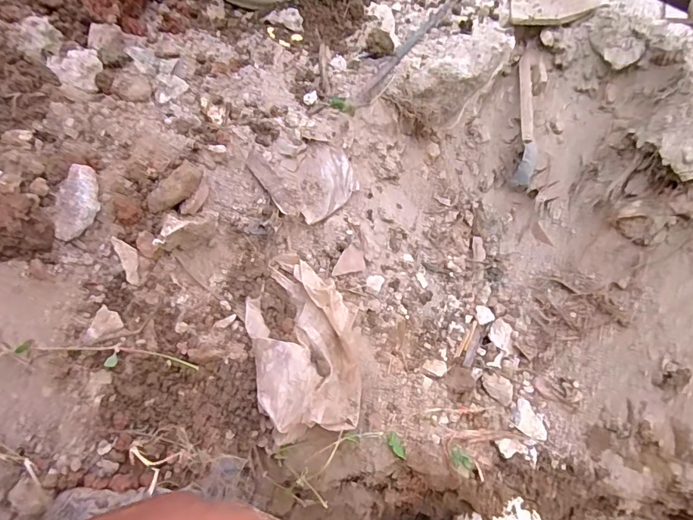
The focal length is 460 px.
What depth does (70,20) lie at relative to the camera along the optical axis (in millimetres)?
565

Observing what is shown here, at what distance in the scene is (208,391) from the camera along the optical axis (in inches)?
18.32

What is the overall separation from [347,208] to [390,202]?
65mm

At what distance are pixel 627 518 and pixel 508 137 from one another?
510mm

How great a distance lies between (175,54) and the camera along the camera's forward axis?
586mm

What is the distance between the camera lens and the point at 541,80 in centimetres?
59.5

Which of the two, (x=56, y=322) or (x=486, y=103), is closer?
(x=56, y=322)

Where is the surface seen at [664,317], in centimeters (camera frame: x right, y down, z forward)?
(35.7, 6.5, 51.1)

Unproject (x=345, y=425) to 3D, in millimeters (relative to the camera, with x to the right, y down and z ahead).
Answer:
(-1, 176, 486)

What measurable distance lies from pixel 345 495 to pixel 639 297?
42.5cm

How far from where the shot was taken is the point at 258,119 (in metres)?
0.54

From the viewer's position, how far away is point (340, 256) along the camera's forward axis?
54.4cm

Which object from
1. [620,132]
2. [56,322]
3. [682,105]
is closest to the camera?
[56,322]

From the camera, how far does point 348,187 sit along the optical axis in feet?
1.86

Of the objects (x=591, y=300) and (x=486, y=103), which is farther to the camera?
(x=486, y=103)

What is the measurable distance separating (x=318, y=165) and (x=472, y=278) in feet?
0.84

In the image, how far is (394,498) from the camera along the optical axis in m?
0.57

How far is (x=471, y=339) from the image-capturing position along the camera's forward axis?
0.58m

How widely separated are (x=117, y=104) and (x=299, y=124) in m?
0.20

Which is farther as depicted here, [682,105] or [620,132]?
[620,132]

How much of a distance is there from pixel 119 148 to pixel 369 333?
0.35 metres

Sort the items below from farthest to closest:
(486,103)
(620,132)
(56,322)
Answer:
1. (486,103)
2. (620,132)
3. (56,322)

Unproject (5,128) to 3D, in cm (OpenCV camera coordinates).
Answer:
(-34.8, -13.5, 46.5)
